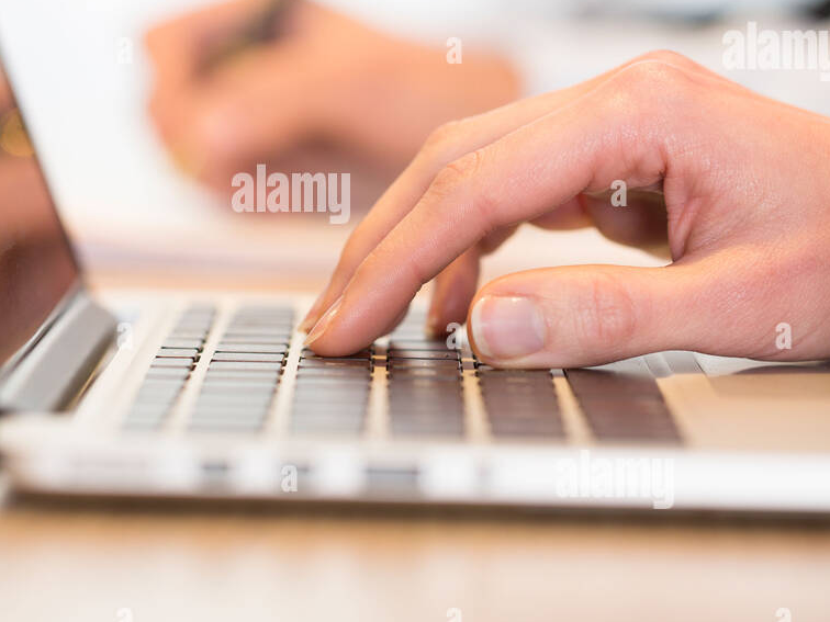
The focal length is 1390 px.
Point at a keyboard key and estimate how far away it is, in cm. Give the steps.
Location: (623, 405)
Opposite edges: (563, 374), (681, 434)
Size in pixels = √((681 − 563)² + (434 − 374)²) = 132 px
True size ≈ 2.5 cm
Depth = focal length × true size / size in pixels = 1390 × 2.5 / 132 = 26.3 cm
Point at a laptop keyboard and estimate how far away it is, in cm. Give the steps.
Location: (351, 385)
Opposite edges: (149, 368), (668, 410)
Size in pixels = √((668 − 149)² + (410 − 368)²) = 521 px
True size ≈ 10.3 cm
Depth = focal length × true size / size in pixels = 1390 × 10.3 / 521 = 27.5 cm
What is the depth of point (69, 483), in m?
0.241
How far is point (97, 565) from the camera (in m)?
0.226
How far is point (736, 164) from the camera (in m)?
0.301
